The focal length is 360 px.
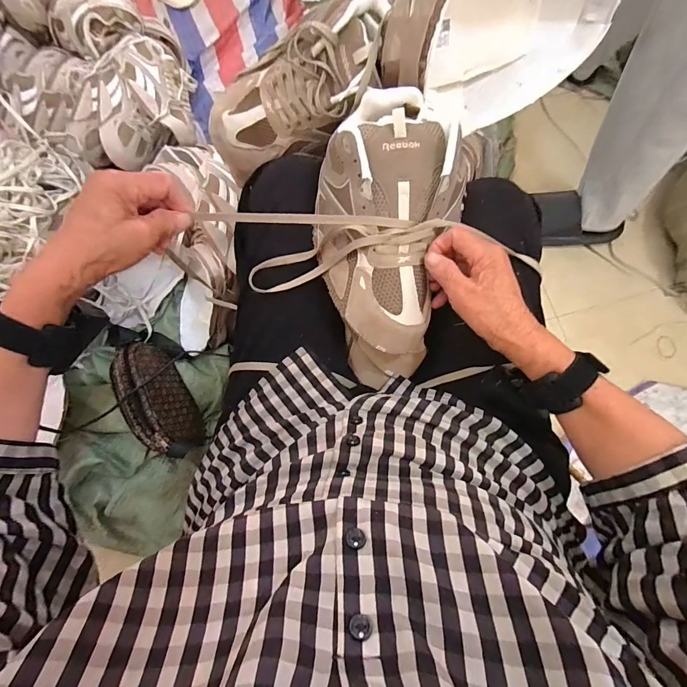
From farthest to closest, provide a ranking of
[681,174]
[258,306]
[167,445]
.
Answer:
[681,174], [167,445], [258,306]

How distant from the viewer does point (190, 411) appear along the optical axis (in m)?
0.738

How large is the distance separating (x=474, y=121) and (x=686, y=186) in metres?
0.780

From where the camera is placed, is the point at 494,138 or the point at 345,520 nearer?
the point at 345,520

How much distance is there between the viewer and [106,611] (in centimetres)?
18.8

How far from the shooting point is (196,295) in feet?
2.631

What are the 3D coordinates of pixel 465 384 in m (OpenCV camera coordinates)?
(0.128, 0.044, 0.383)

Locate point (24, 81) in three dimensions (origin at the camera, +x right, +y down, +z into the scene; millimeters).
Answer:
(-660, -539, 745)

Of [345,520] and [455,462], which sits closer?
[345,520]

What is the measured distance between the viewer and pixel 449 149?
328mm

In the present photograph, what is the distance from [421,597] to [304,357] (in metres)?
0.243

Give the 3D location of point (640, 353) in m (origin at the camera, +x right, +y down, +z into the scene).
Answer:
(0.680, 0.025, 0.846)

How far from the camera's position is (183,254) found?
0.744 m

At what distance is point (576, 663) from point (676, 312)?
1046 millimetres

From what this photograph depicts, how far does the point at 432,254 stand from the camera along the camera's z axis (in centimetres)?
34.6

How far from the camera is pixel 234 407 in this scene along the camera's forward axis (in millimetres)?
386

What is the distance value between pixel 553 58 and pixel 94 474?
1.002m

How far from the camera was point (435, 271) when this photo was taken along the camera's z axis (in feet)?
1.114

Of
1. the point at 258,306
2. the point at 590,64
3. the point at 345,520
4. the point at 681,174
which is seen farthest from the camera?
the point at 590,64

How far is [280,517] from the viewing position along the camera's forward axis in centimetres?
22.9

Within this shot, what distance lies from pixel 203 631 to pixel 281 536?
61 mm

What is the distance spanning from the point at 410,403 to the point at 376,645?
201mm

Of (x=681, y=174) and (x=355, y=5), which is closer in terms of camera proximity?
(x=355, y=5)
